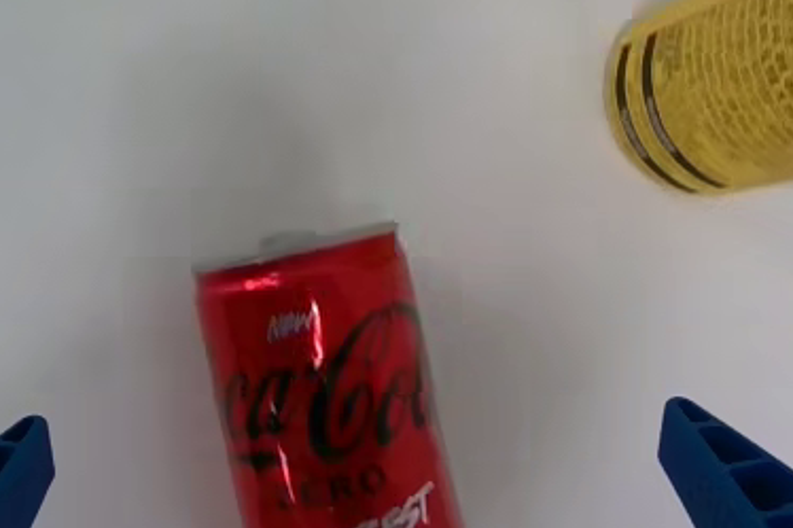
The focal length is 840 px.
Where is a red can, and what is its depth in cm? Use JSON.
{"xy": [346, 476], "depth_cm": 17.7}
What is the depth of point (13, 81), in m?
0.216
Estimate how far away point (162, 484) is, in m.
0.214
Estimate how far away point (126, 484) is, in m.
0.212
